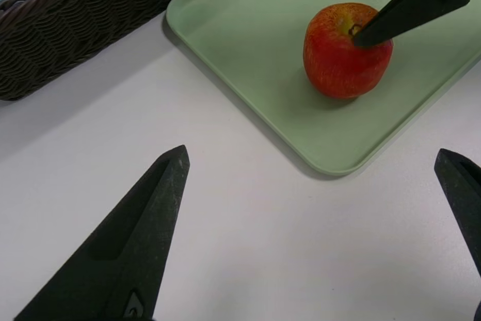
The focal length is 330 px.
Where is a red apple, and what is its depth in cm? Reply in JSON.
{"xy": [343, 66], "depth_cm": 27.1}
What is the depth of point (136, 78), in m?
0.33
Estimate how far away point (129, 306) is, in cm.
7.5
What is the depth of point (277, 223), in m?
0.28
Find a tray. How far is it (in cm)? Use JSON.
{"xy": [238, 19], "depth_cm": 36.1}
